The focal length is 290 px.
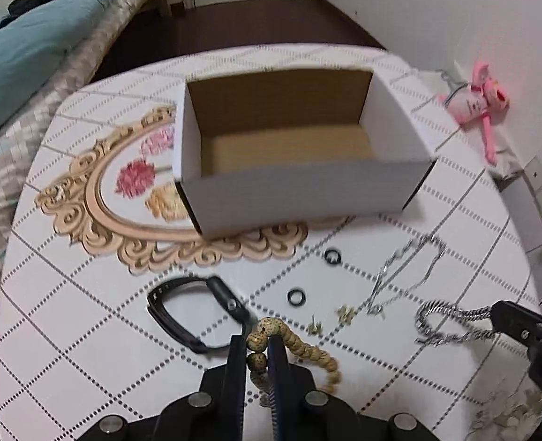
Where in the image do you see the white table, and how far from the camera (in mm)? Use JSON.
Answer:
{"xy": [88, 324], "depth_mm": 185}

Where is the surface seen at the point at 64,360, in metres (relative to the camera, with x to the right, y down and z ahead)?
(-0.168, 0.107, 0.168)

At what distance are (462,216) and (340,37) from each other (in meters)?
1.535

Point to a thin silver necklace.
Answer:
(407, 273)

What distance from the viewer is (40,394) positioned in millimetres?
150

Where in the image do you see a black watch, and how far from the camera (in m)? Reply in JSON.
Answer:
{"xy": [196, 310], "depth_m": 0.195}

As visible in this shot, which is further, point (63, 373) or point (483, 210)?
point (483, 210)

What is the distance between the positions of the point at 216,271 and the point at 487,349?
0.240 metres

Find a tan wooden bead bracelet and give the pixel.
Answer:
(313, 355)

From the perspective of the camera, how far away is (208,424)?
0.062 meters

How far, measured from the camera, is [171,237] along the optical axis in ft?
0.736

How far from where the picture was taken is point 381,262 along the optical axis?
0.215m

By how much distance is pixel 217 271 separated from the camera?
8.29 inches

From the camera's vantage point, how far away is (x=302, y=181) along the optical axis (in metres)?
0.189

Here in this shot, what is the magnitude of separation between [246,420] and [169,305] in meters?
0.100

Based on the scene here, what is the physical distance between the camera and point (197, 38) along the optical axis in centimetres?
133.4

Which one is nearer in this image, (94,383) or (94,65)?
(94,383)

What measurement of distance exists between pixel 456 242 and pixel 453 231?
11 mm

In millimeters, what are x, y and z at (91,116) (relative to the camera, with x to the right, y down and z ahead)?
(-238, -152, 319)

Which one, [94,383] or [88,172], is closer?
[94,383]

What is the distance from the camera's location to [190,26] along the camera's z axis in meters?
1.455
